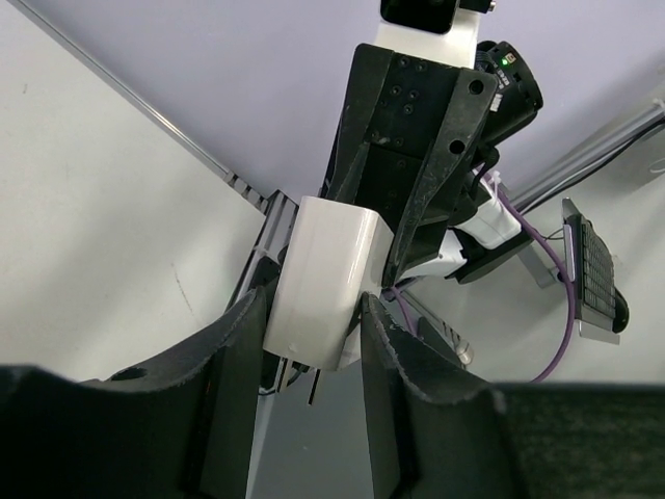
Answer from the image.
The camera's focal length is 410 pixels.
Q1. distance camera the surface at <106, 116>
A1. It's roughly 54.4 centimetres from the lens.

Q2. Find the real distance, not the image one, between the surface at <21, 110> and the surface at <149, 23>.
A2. The distance is about 24.9 centimetres.

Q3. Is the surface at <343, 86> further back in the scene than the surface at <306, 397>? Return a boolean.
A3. True

